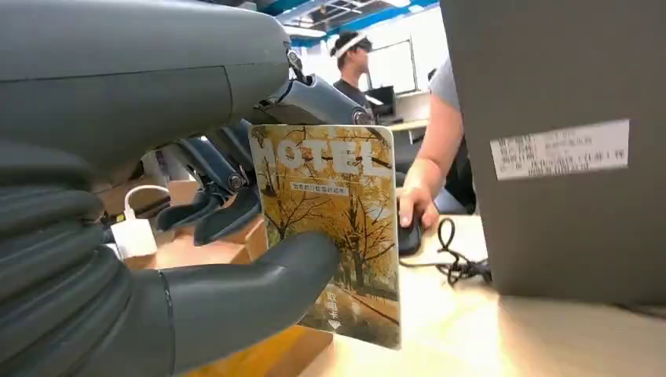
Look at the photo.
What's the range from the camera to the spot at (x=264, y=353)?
0.238 m

